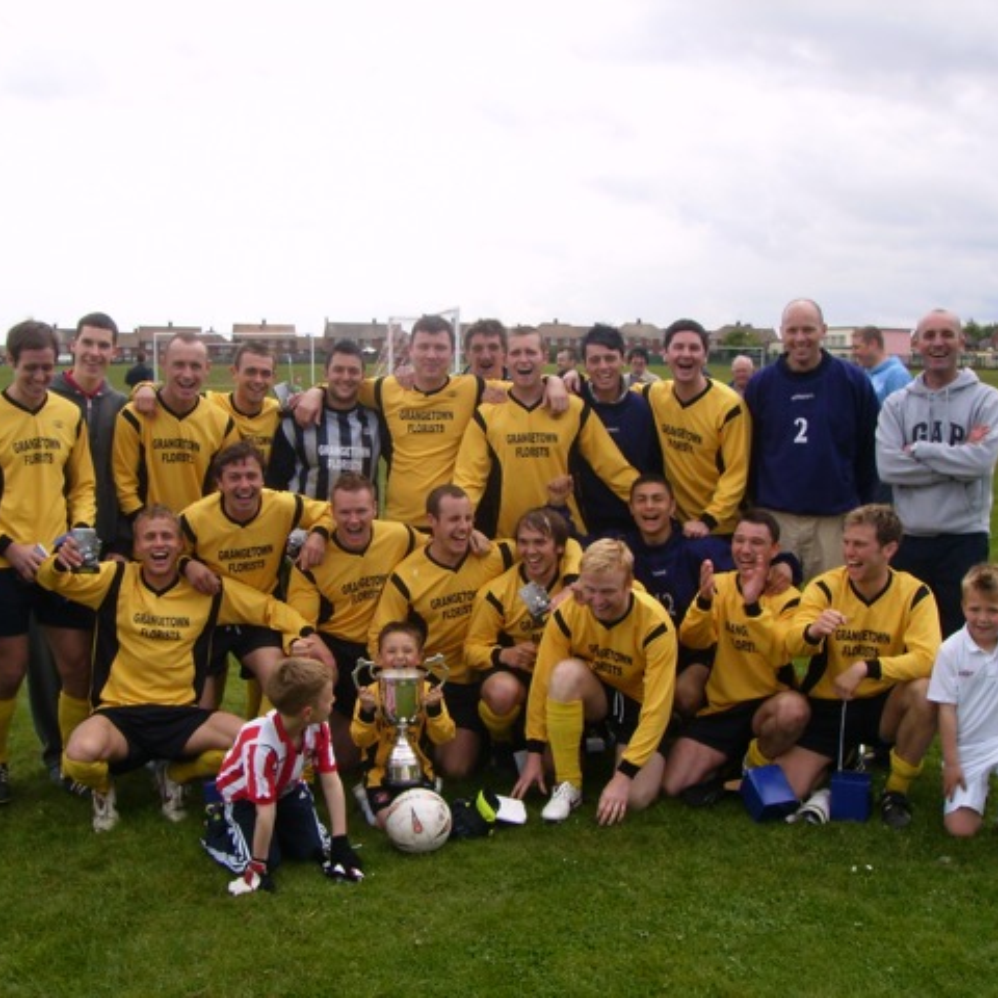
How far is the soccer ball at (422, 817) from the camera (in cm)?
445.3
